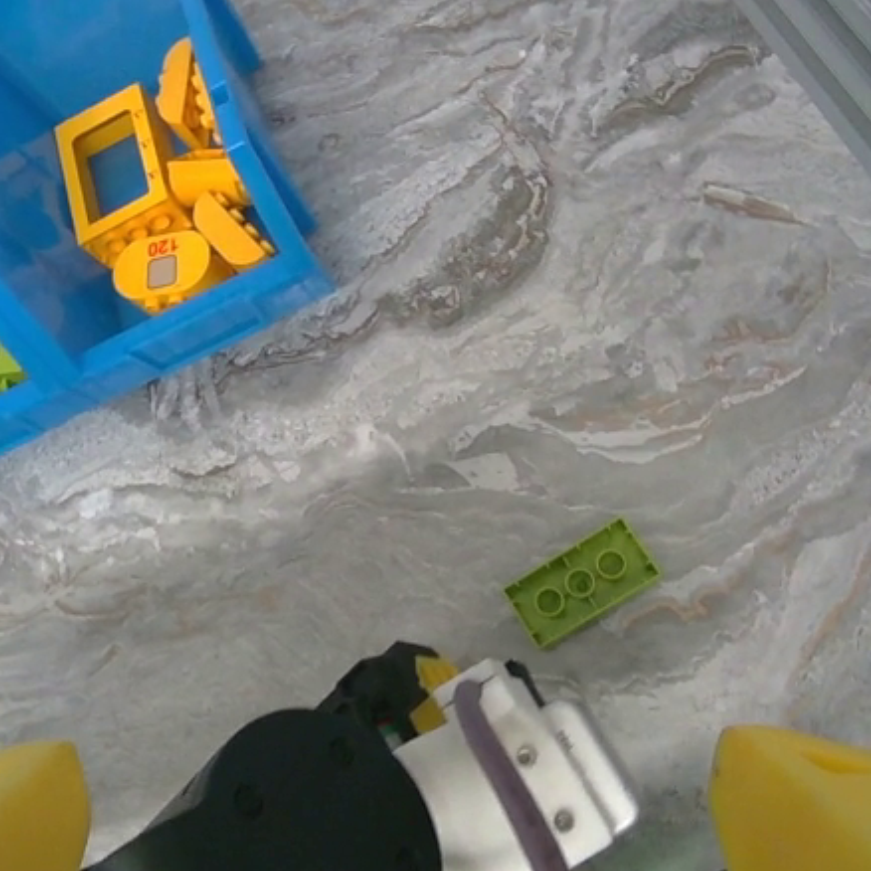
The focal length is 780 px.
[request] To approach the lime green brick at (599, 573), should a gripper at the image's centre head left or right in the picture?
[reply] right
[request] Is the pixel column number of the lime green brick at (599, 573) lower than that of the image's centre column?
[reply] no
